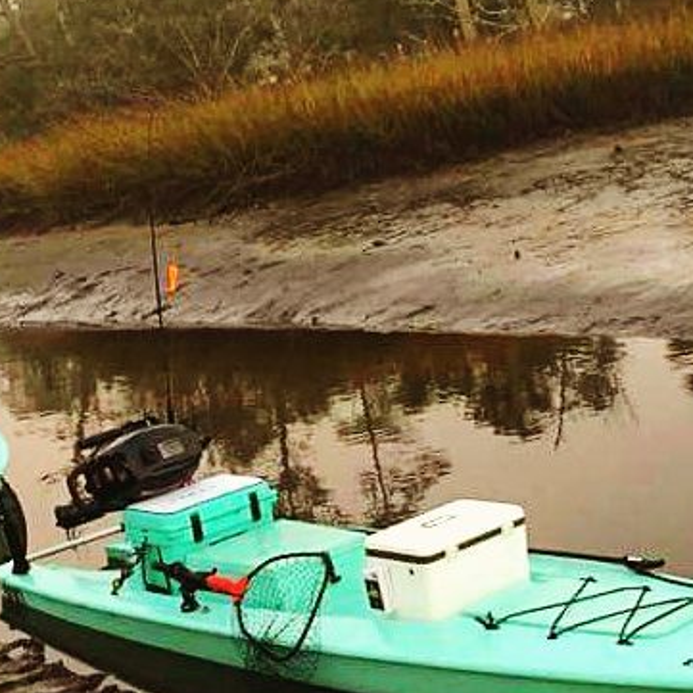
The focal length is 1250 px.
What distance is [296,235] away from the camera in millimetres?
11207

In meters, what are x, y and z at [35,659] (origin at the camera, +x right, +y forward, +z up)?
(-1.13, 4.59, -1.14)

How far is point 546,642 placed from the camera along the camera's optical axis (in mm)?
3376

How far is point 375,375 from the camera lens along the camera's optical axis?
26.4 ft

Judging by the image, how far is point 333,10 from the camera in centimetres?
1042

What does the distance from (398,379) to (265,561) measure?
4043 millimetres

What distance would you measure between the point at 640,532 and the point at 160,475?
6.03 ft

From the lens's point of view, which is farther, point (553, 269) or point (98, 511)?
point (553, 269)

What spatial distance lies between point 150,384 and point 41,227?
5.63 metres

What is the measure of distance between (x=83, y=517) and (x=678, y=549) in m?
2.22

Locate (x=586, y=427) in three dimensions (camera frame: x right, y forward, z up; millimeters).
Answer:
(1182, 6105, -395)

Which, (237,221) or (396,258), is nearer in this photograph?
(396,258)

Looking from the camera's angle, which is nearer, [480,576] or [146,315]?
[480,576]

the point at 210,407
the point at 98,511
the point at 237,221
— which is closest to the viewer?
the point at 98,511

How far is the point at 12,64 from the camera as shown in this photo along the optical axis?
10560 millimetres

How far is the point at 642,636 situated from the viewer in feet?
10.8

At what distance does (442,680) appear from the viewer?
348 centimetres

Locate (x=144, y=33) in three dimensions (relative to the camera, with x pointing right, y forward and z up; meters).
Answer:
(-1.67, 10.99, 2.60)

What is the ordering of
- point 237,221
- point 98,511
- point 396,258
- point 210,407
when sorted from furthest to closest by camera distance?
point 237,221
point 396,258
point 210,407
point 98,511

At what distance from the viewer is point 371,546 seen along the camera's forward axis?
12.0 ft

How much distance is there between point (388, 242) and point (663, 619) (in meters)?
7.09

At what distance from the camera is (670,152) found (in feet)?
32.1

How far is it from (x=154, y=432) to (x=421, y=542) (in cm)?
156
